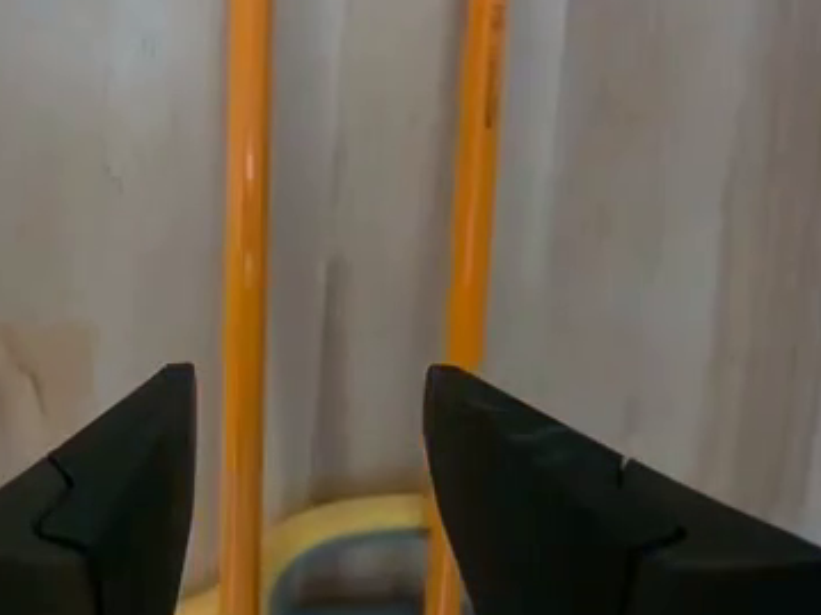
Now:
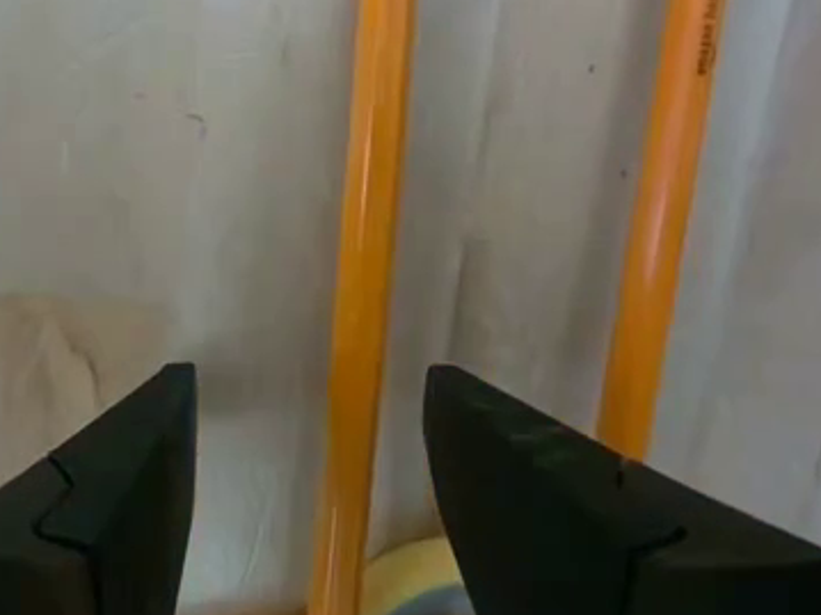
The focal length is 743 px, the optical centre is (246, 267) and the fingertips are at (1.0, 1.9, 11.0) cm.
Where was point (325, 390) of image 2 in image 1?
[220, 387]
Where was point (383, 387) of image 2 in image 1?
[265, 382]
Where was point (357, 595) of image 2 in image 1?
[257, 559]
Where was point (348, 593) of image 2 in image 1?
[250, 557]
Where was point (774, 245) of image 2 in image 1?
[568, 250]
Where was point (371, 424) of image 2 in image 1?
[258, 415]
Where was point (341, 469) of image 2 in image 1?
[238, 455]
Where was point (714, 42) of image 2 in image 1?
[496, 102]
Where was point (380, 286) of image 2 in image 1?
[258, 297]
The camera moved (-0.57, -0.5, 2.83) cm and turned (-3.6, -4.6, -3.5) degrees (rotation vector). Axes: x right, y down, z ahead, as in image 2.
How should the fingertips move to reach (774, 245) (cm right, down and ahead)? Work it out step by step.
Match in image 1: (568, 250)
Lens distortion: small
Corrected for the turn = (568, 250) rotated by (3.6, 4.6, 3.5) degrees = (644, 224)
Parallax in x = 644 - 774 = -130 px
Pixels from centre = 644 - 246 = 398 px
Depth = (focal length * move right - pixels from centre * move ahead) / parallax = (743 * (-0.57) - 398 * 2.83) / (-130) = (-423.51 - 1126.34) / (-130) = -1549.85 / (-130) = 11.9 cm
Right of the camera: about 8.6 cm
Down from the camera: about -0.4 cm
Offset = (right, down, depth) - fingertips = (8.6, -0.4, 11.9) - (1.0, 1.9, 11.0) = (7.6, -2.3, 0.9) cm
Would closing now pinch that exact spot? no
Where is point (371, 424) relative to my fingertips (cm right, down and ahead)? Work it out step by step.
Match in image 1: (258, 415)
Lens distortion: small
Corrected for the turn = (258, 415) rotated by (3.6, 4.6, 3.5) degrees = (310, 370)
Parallax in x = 310 - 371 = -61 px
Pixels from centre = 310 - 246 = 64 px
Depth = (focal length * move right - pixels from centre * move ahead) / parallax = (743 * (-0.57) - 64 * 2.83) / (-61) = (-423.51 - 181.12) / (-61) = -604.63 / (-61) = 9.9 cm
Right of the camera = (x - centre x) * depth / focal length = (371 - 246) * 9.9 / 743 = 1.7 cm
Down from the camera = (y - centre y) * depth / focal length = (424 - 267) * 9.9 / 743 = 2.1 cm
Offset = (right, down, depth) - fingertips = (1.7, 2.1, 9.9) - (1.0, 1.9, 11.0) = (0.7, 0.2, -1.1) cm
Would closing now pinch that exact spot? yes
